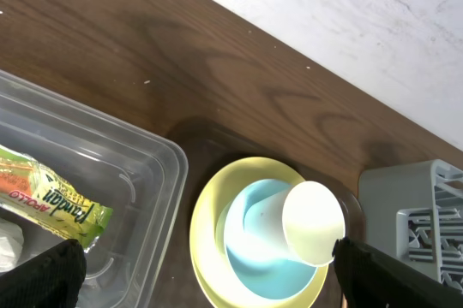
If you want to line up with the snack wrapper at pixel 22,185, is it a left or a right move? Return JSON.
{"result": "left"}

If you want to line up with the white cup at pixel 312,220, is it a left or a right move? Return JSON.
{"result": "right"}

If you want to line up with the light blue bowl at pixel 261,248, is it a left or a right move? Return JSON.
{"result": "right"}

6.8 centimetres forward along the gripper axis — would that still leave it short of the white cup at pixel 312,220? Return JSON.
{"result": true}

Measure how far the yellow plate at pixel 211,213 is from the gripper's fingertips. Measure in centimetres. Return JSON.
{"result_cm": 21.6}

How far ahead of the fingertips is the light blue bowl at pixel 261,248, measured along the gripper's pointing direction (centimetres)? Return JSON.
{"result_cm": 14.1}

